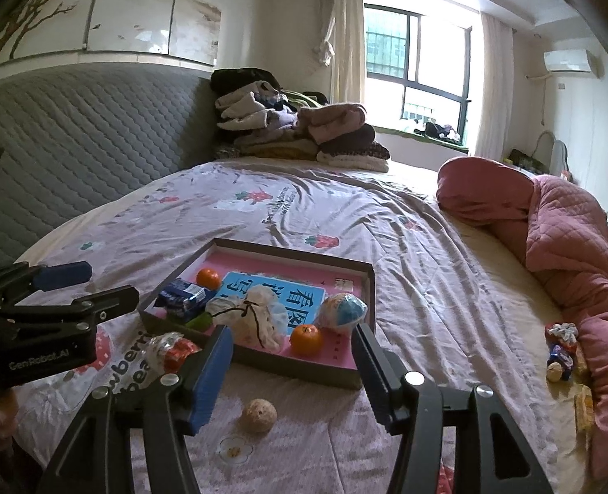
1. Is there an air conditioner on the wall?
Yes, a white air conditioner is mounted on the wall.
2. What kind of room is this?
A bedroom
3. the spot at (433, 158) or the spot at (283, 382) nearer to camera
the spot at (283, 382)
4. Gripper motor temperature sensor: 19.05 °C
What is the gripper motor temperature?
The gripper motor temperature is 19.05 °C.
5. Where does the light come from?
A bright window
6. Is the blue card at (306, 296) out past 940 millimeters from the camera?
no
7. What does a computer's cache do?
It stores frequently used data so it can be accessed more quickly.
